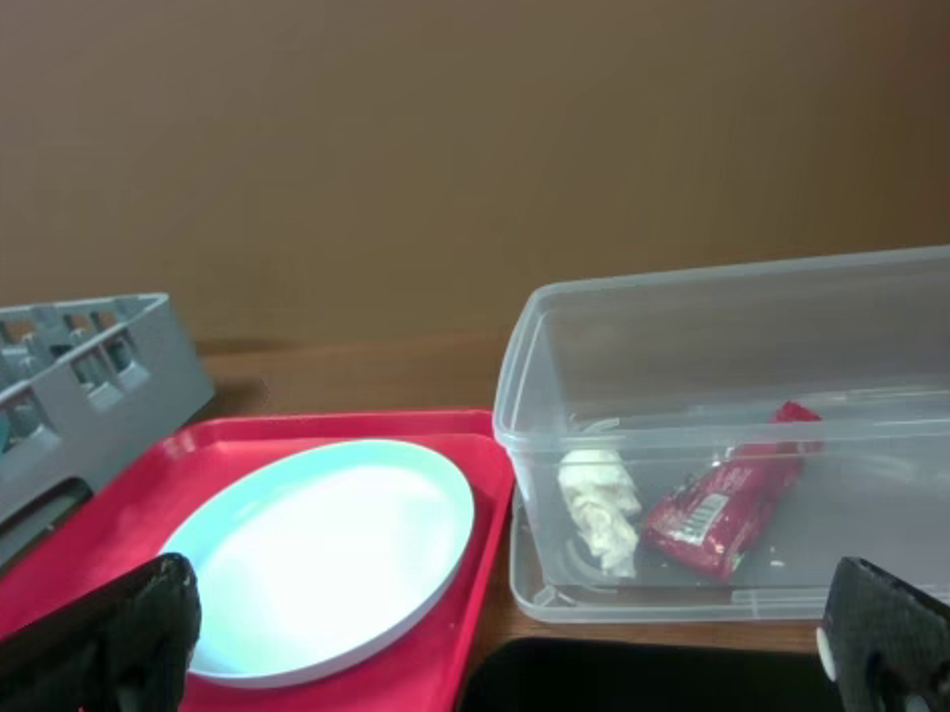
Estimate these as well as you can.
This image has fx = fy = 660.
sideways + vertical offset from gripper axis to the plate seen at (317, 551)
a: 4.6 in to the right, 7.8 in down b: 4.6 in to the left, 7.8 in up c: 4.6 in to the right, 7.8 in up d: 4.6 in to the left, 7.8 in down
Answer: d
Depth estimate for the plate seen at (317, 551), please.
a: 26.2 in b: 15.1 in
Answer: b
